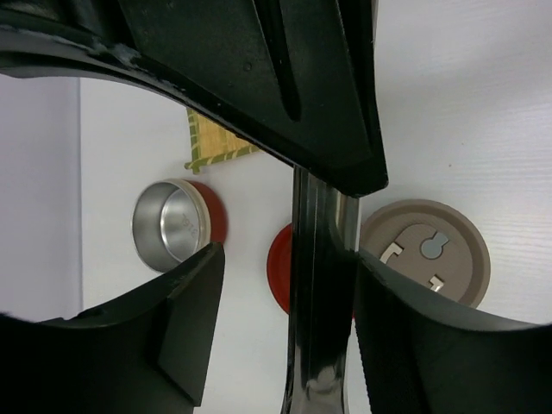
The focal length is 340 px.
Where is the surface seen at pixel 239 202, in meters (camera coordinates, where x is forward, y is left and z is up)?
(0.408, 0.050, 0.006)

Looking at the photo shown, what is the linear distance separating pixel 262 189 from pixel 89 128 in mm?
342

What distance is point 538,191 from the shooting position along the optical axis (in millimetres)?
273

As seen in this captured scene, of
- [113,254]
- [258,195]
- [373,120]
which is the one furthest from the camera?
[113,254]

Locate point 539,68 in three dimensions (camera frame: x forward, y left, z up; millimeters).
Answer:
(272, -212, 114)

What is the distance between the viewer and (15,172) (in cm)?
49.1

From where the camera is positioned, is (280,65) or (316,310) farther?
(316,310)

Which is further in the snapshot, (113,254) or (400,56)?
(113,254)

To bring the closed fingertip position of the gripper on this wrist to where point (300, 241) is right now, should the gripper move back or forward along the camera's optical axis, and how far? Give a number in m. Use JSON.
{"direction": "back", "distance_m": 0.039}

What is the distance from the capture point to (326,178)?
0.10 metres

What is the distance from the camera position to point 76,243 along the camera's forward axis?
56.1 centimetres

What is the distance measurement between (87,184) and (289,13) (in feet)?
1.85

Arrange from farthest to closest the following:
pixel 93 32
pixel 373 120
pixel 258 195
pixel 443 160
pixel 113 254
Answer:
1. pixel 113 254
2. pixel 258 195
3. pixel 443 160
4. pixel 373 120
5. pixel 93 32

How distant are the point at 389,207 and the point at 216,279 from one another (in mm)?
208

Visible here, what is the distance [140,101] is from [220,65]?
464mm

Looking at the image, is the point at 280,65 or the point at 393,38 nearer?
the point at 280,65

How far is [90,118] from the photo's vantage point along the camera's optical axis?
21.23 inches

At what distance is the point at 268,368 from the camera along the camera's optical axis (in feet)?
1.29

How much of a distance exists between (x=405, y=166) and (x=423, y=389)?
281mm

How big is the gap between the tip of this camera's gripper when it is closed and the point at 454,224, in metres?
0.20

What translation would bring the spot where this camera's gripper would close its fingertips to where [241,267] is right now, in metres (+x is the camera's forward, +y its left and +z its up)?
(0.258, 0.048, -0.054)

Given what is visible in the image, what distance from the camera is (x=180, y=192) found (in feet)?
1.43

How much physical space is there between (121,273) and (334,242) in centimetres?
48.5

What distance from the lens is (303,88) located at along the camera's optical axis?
0.281ft

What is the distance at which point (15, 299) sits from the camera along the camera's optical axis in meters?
0.49

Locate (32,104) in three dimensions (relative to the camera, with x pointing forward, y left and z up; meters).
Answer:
(0.511, 0.381, 0.158)

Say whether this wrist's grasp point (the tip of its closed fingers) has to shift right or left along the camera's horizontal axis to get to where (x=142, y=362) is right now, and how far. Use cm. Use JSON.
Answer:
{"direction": "left", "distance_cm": 2.9}
